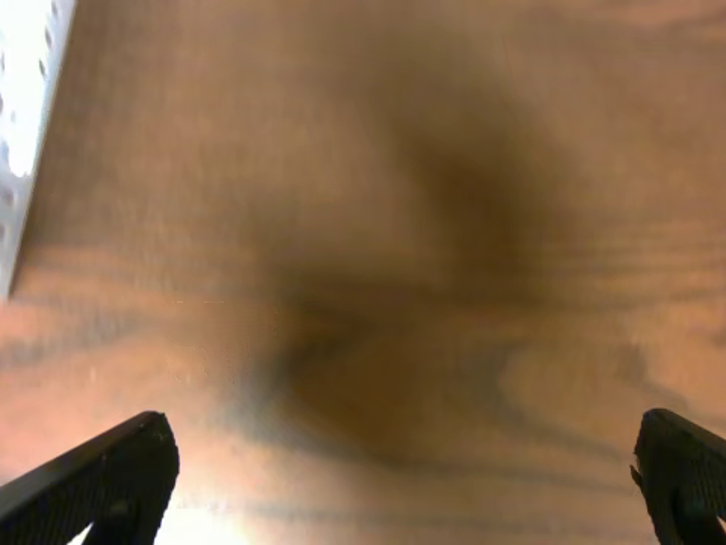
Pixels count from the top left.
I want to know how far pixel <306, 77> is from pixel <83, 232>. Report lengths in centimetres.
11.6cm.

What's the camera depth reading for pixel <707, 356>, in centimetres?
22.4cm.

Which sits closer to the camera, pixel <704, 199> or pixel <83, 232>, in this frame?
Pixel <83, 232>.

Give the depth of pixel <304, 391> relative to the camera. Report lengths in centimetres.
19.8cm.

